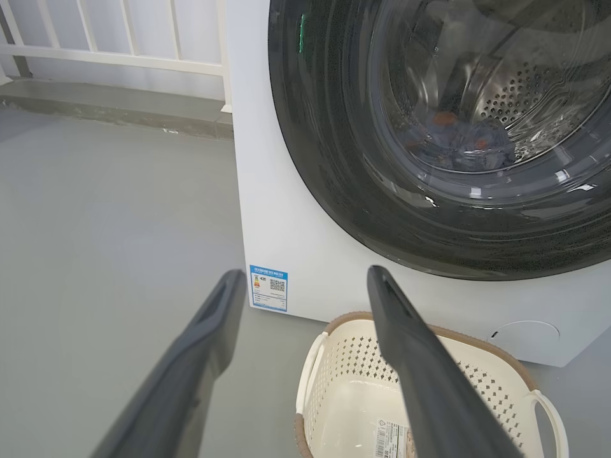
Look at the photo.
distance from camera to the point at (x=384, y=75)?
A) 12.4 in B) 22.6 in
A)
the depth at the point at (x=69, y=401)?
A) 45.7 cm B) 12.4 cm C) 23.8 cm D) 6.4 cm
A)
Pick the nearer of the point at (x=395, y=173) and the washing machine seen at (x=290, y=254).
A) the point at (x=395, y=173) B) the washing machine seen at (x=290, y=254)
A)
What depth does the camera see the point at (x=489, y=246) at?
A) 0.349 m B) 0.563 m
A)
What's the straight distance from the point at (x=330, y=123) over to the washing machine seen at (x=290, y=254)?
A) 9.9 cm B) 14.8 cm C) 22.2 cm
C)
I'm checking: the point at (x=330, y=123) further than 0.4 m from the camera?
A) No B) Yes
A)
